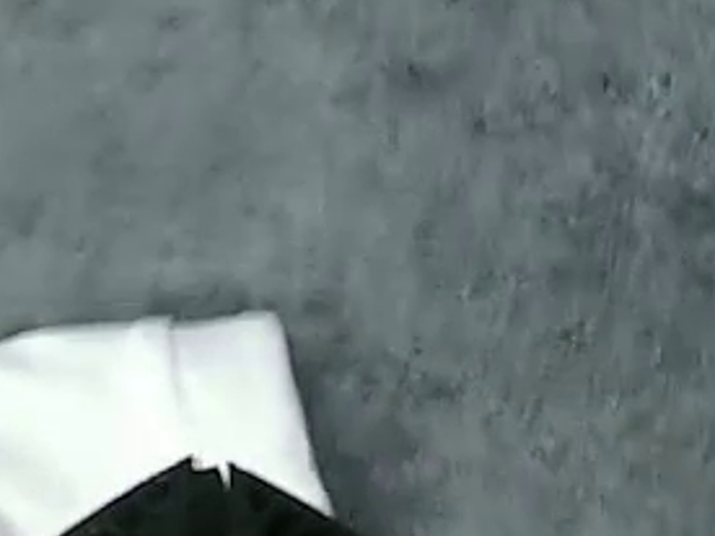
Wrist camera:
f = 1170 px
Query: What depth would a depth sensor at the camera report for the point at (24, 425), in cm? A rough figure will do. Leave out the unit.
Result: 20
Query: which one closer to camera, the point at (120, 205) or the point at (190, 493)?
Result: point at (190, 493)
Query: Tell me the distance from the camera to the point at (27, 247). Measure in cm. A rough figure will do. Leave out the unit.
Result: 21
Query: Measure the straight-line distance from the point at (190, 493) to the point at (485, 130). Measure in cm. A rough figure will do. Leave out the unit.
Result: 11
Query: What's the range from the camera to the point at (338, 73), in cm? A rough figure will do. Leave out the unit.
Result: 21
